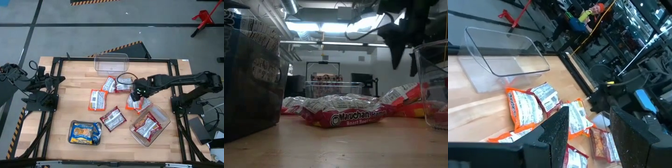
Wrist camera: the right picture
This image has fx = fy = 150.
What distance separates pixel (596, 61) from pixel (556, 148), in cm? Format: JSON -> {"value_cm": 361.3}
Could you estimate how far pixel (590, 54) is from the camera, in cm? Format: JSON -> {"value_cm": 353.5}
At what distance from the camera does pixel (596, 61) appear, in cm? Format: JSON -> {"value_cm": 352.9}
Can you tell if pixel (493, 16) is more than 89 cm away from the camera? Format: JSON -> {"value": true}
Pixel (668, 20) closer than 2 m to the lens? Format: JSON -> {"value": false}
